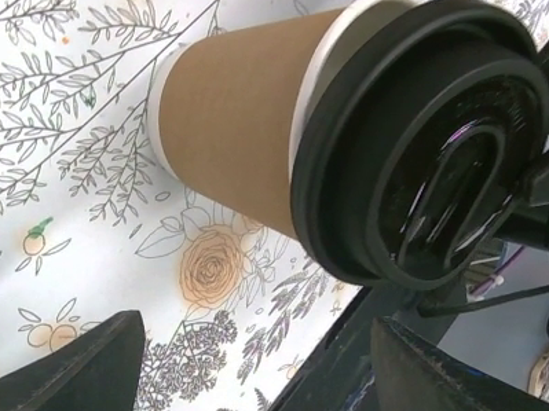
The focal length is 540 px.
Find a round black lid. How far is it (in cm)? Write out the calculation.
Position in the image: (423, 136)
Endpoints: (335, 274), (508, 14)
Span in the image = sqrt((508 - 335)^2 + (274 - 14)^2) = 312 px
Actual span: about 7.4 cm
Depth = focal length * actual span / span in the image = 540 * 7.4 / 312 = 12.8 cm
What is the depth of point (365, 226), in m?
0.124
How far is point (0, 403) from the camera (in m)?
0.083
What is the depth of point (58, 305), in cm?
20.8
